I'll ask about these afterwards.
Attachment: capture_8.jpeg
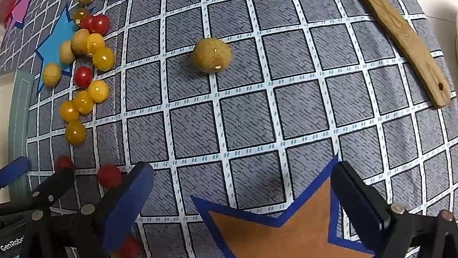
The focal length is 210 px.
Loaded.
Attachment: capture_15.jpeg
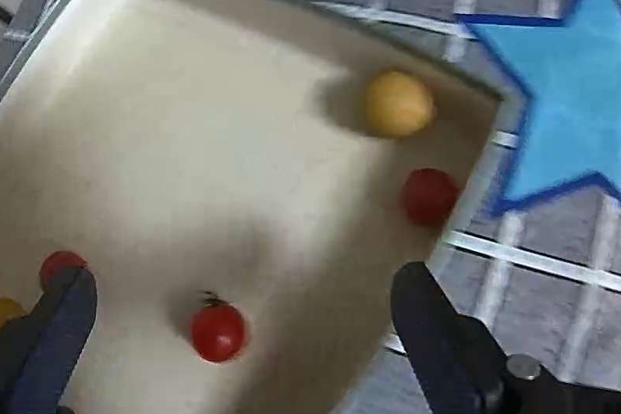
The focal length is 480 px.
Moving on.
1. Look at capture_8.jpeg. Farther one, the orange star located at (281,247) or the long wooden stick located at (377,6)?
long wooden stick
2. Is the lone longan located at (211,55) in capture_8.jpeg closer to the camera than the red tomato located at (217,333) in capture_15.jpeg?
yes
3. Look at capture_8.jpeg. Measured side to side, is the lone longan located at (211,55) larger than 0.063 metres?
no
